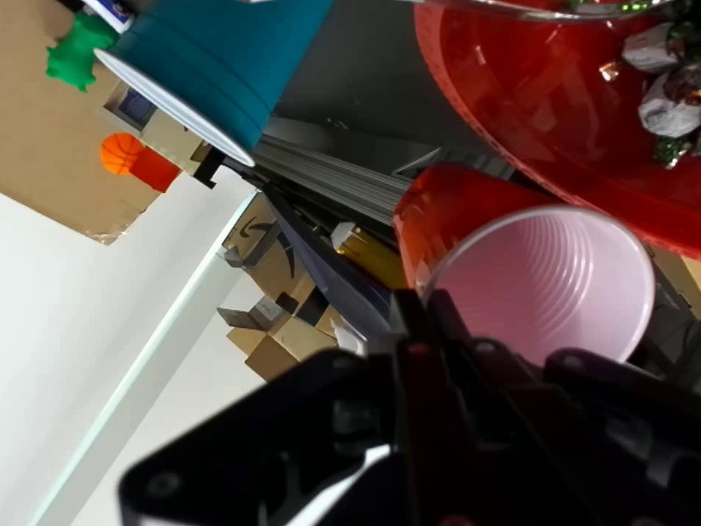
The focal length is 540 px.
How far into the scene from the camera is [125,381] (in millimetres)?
1634

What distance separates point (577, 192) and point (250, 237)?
1.14 metres

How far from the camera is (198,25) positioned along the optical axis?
0.24m

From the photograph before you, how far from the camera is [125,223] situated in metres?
1.16

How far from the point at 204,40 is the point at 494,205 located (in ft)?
0.53

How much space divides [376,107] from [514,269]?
0.33 m

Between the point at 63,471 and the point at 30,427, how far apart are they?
19.7 cm

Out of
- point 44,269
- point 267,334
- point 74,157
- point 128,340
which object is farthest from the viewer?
point 128,340

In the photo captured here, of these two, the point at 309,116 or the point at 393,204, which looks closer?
the point at 393,204

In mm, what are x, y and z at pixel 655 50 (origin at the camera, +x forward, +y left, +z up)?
(190, -104, 73)

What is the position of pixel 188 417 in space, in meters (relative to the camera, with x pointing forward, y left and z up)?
(1.695, 0.520, -0.496)

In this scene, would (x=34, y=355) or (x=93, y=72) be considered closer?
(x=93, y=72)

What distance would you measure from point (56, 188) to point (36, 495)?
1159mm

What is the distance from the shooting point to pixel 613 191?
0.794 ft

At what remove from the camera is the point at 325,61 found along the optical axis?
46.2cm

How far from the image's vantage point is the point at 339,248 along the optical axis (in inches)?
24.16

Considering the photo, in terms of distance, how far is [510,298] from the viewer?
202 mm

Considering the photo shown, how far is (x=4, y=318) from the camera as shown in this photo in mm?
1448

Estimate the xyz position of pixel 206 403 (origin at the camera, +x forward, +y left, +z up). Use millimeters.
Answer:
(1702, 465, -453)

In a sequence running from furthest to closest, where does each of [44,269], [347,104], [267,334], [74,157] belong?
1. [44,269]
2. [267,334]
3. [74,157]
4. [347,104]

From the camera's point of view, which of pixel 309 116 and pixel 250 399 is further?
pixel 309 116

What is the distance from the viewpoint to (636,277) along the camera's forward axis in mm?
173

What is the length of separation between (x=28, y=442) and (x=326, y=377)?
1.83m
